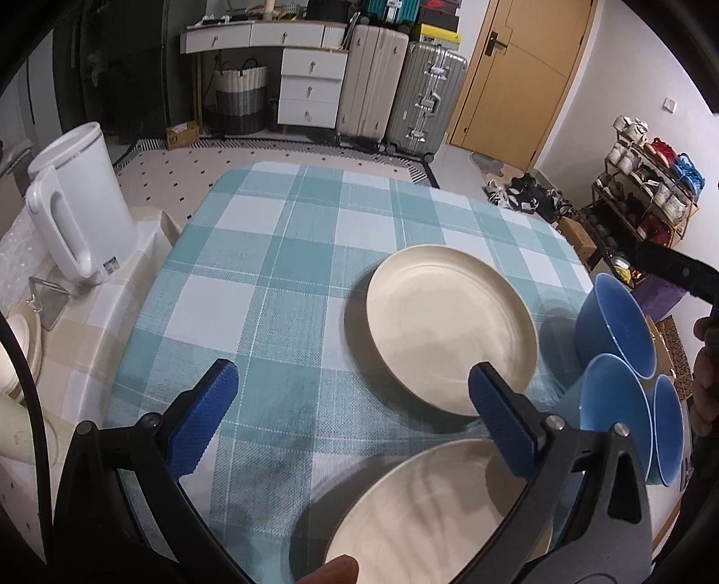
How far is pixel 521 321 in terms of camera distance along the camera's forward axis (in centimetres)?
31.4

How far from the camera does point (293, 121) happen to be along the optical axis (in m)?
1.620

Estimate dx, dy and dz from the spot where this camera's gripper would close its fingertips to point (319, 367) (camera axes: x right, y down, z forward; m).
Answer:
(-0.031, 0.050, 0.128)

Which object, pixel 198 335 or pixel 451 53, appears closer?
pixel 198 335

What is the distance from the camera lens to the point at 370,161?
1655 millimetres

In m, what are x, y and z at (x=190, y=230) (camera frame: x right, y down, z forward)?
(-0.231, -0.072, 0.342)

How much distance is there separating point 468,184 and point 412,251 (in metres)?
1.675

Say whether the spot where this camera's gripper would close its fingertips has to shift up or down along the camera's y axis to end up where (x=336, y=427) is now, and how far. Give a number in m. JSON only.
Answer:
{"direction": "down", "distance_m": 0.098}

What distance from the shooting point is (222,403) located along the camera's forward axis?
91 mm

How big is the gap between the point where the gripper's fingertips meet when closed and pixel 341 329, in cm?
16.2

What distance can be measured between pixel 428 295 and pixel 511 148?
8.880ft

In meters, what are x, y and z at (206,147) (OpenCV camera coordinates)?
(-0.976, -0.900, 1.520)

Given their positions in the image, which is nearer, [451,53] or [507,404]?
[507,404]

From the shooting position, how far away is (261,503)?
6.51 inches

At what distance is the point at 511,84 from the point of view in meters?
1.661

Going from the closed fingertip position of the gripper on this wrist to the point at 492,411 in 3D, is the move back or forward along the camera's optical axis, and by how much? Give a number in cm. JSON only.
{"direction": "back", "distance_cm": 4.9}

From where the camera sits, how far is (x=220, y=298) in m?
0.287

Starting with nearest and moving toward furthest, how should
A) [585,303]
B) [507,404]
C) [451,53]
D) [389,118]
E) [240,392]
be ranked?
[507,404]
[240,392]
[585,303]
[451,53]
[389,118]

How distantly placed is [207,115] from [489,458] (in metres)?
2.510

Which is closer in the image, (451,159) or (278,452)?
(278,452)

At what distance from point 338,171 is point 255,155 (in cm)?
127.9

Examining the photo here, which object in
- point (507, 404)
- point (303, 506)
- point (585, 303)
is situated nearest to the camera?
point (507, 404)

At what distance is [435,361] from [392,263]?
0.125 m

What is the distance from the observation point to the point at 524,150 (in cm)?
215.6

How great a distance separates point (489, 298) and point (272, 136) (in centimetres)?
185.5

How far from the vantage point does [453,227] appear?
0.449 m

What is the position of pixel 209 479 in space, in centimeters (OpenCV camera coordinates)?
(-12.2, 17.2, 16.8)
